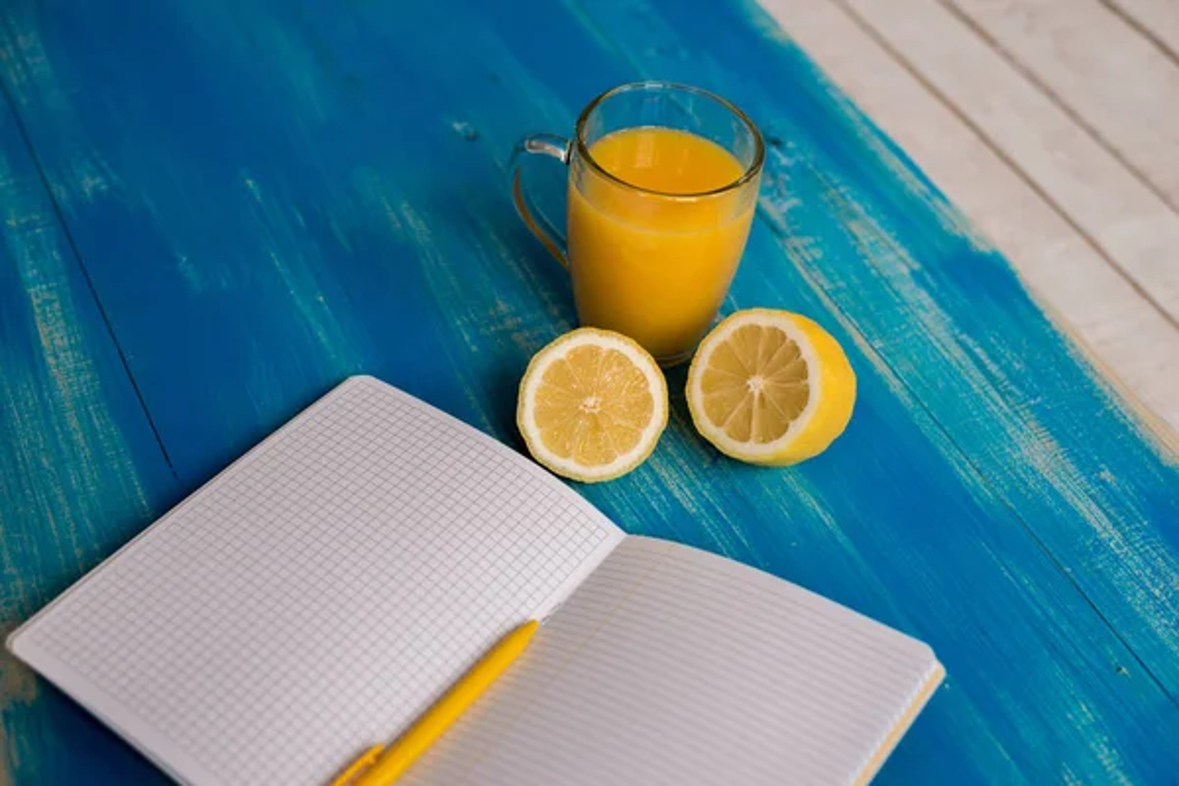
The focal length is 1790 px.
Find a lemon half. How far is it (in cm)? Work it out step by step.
Location: (771, 388)
Edge pixels: (688, 374), (853, 401)
Span in the image = sqrt((853 - 688)^2 + (401 - 374)^2) = 167 px
Physical span: about 6.5 cm
Depth = focal length * physical span / span in the image = 1790 * 6.5 / 167 = 69.7 cm
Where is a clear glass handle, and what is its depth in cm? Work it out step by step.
Location: (523, 197)
Edge pixels: (533, 134), (566, 268)
Span in the image = sqrt((566 - 533)^2 + (268 - 134)^2) = 138 px
Physical span: about 5.9 cm
Depth = focal length * physical span / span in the image = 1790 * 5.9 / 138 = 76.5 cm
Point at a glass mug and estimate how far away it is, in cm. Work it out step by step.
Location: (651, 211)
Edge pixels: (655, 358), (659, 83)
Span in the image = sqrt((659 - 655)^2 + (358 - 83)^2) = 275 px
Physical span: about 11.1 cm
Depth = focal length * physical span / span in the image = 1790 * 11.1 / 275 = 72.3 cm
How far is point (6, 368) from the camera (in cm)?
71.7
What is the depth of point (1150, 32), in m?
0.990
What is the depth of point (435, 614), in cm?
63.2
